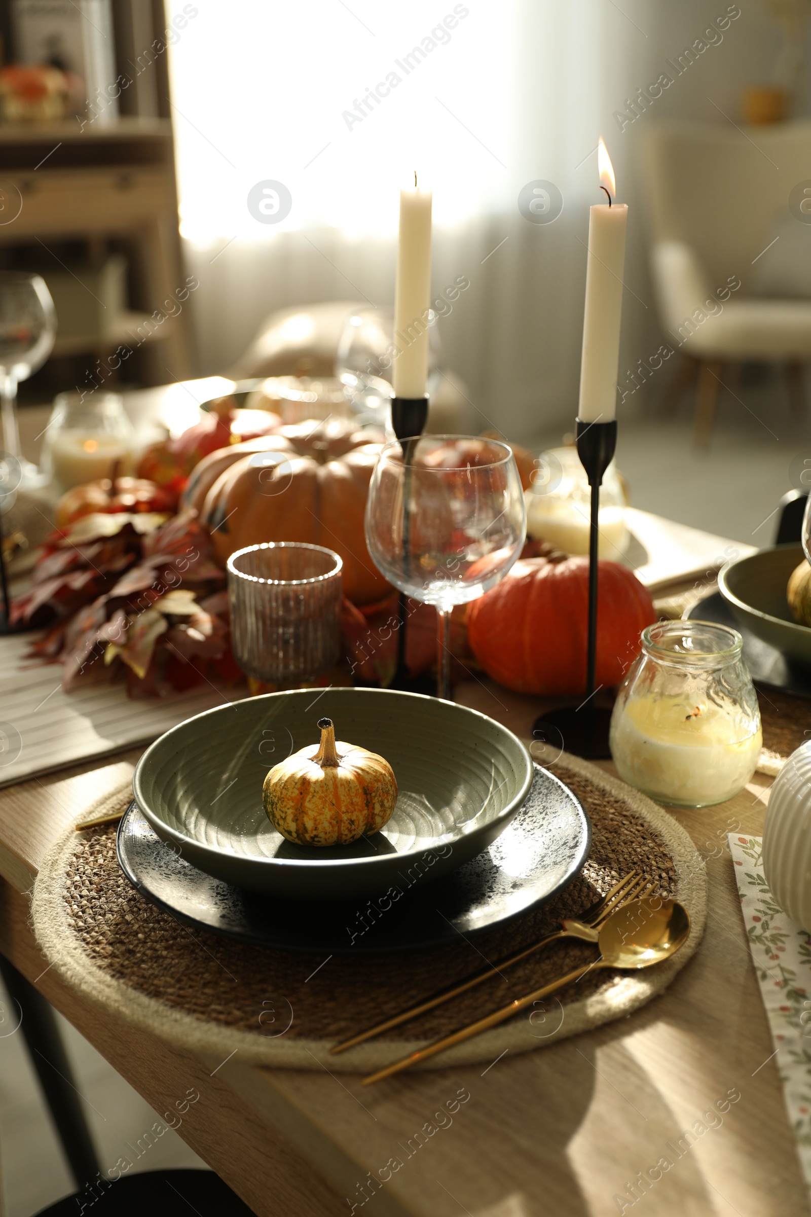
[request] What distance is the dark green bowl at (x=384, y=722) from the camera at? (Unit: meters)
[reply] 1.031 meters
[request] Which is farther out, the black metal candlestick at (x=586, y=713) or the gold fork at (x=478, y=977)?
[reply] the black metal candlestick
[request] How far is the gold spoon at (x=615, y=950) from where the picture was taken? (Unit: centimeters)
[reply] 90.2 centimeters
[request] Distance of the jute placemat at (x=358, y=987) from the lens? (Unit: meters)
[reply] 0.879 meters
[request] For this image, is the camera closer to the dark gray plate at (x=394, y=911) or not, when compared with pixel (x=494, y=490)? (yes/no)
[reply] yes
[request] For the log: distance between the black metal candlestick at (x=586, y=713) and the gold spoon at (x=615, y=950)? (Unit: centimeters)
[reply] 29.9 centimeters
